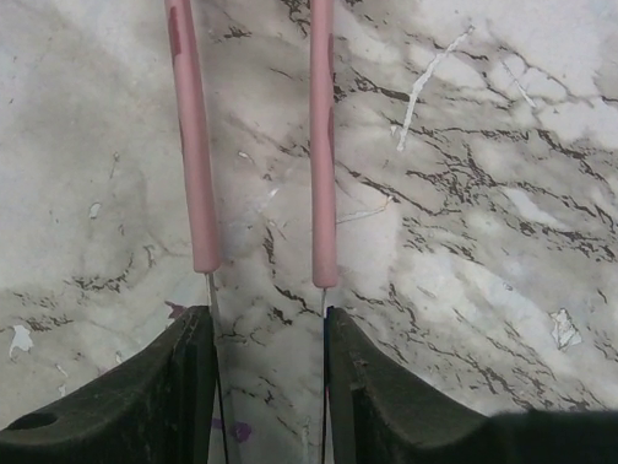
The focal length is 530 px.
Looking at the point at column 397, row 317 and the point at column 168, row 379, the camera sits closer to the point at column 168, row 379.
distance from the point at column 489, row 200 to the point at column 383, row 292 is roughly 42 millimetres
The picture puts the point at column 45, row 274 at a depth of 153 millimetres.
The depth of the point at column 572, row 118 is 163 millimetres.
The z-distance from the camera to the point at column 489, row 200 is 160 millimetres.
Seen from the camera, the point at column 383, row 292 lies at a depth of 157 millimetres.
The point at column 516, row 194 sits 161 millimetres from the camera.
